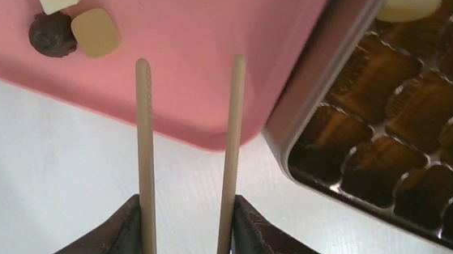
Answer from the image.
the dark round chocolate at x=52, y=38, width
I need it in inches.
1.0 in, roughly.
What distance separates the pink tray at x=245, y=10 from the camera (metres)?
The pink tray at x=245, y=10 sits about 0.218 m away.
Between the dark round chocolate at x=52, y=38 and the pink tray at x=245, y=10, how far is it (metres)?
Around 0.120 m.
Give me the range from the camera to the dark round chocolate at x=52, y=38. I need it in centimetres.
Estimated at 20.8 cm.
